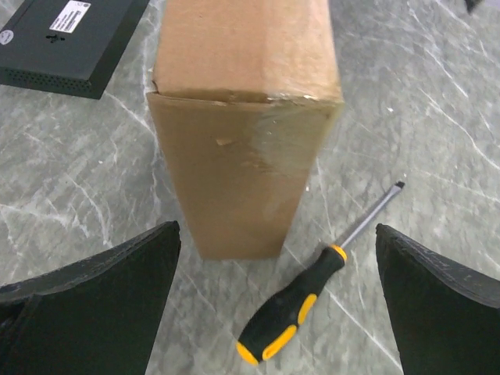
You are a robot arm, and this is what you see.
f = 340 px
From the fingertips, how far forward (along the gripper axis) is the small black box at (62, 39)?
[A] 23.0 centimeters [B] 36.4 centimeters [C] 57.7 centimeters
A
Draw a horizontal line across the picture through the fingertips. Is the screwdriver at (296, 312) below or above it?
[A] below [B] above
A
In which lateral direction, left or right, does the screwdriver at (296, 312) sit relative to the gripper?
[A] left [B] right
B
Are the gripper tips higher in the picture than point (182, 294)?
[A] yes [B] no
A
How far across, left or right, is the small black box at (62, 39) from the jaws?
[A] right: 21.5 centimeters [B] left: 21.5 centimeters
B
